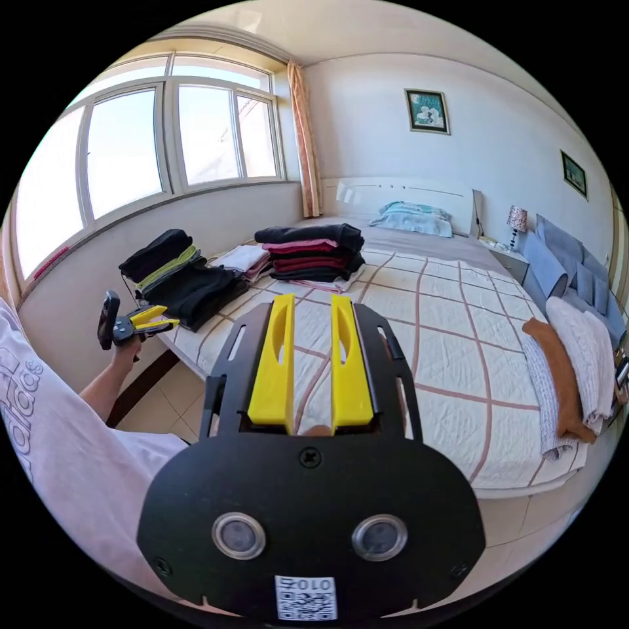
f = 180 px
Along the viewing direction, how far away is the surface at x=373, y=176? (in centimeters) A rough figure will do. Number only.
175
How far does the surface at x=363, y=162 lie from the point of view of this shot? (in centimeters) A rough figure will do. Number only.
170
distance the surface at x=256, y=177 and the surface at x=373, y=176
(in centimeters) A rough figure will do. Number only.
137
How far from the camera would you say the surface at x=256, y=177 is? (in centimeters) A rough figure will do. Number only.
163
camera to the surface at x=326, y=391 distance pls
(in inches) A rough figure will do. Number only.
14
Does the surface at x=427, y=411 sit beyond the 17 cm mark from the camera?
yes
